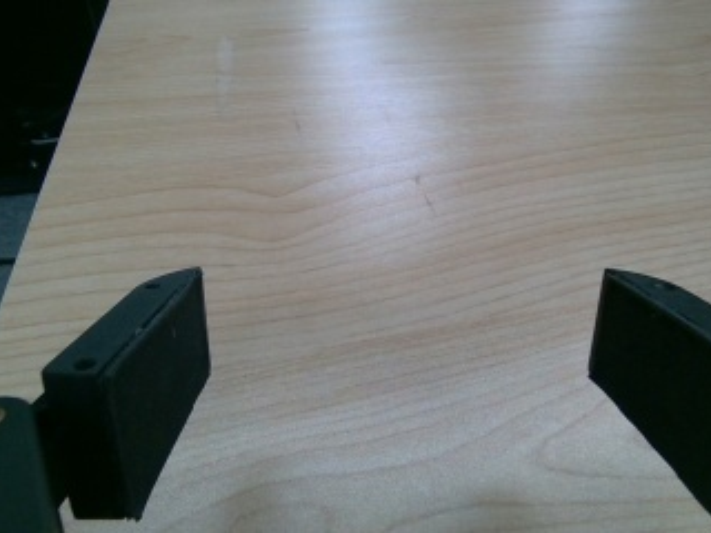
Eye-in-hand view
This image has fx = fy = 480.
From the camera's viewpoint, the closer of the table seen at (421, 167) and the surface at (23, 320) is the surface at (23, 320).
In camera coordinates, the surface at (518, 420) has a depth of 13.0cm.
Comparing the surface at (63, 107) with the surface at (181, 478), the object at greater depth is the surface at (63, 107).
The distance of the table seen at (421, 167) from the surface at (23, 320) is about 15.4cm.
Seen from the camera, the surface at (192, 196) lies at a depth of 19.0cm.
Relative to the camera, the surface at (614, 156) sits at a depth of 21.2cm.
